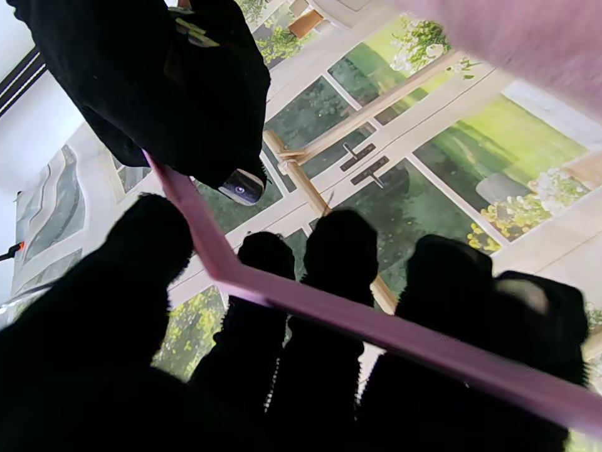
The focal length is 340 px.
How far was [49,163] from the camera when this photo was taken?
95.7 cm

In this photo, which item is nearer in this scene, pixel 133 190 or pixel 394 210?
pixel 394 210

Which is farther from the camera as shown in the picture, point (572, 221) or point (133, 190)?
point (133, 190)

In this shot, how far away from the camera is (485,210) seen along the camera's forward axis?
1.642 feet

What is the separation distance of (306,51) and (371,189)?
389mm

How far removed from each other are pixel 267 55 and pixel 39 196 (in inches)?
29.01

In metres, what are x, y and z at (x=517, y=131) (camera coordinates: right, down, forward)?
(0.325, -0.142, 0.545)

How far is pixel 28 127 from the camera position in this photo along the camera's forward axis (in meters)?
0.888

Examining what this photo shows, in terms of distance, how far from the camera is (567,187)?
1.588 feet

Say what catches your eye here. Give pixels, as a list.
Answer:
- pink bar (365, 326)

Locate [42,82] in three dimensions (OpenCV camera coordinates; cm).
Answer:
(-69.1, -38.2, 85.4)

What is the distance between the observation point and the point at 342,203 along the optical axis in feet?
1.922

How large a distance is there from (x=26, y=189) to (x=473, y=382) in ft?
4.020

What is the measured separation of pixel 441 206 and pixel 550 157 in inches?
6.30

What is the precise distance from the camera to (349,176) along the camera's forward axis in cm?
60.7

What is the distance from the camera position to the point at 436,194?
0.535 metres

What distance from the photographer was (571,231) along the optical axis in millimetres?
457
